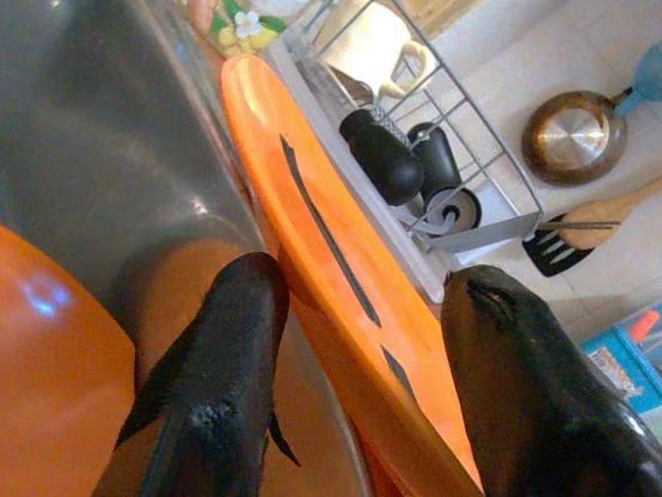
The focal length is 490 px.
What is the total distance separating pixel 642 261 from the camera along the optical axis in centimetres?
70.9

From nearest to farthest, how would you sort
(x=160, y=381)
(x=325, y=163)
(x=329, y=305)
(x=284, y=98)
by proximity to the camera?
(x=160, y=381), (x=329, y=305), (x=284, y=98), (x=325, y=163)

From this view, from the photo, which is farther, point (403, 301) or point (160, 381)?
point (403, 301)

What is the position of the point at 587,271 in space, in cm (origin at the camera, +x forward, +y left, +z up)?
(73.5, -38.6, -3.5)

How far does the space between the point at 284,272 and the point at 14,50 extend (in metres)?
0.242

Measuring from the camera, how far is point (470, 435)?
84 millimetres

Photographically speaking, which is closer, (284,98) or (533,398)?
(533,398)

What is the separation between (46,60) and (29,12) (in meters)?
0.023

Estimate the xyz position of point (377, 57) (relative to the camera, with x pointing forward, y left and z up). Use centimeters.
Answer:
(44.9, -4.3, 17.7)

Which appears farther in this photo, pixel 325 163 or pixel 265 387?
pixel 325 163

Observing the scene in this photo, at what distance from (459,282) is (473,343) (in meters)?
0.012

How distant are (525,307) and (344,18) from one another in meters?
0.429

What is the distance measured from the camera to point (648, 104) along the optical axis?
0.717 meters

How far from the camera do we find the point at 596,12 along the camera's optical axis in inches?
28.77

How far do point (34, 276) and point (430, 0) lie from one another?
0.599m

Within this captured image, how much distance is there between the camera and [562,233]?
73.1cm

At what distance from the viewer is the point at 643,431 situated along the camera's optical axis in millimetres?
62

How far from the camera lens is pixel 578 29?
29.11 inches

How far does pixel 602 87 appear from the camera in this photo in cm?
73.4

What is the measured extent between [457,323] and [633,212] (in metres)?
0.755

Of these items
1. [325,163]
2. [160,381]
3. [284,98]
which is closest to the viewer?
[160,381]

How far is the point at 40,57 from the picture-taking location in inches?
9.72

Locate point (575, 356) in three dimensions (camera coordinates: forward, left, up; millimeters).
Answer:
(69, -35, -15)
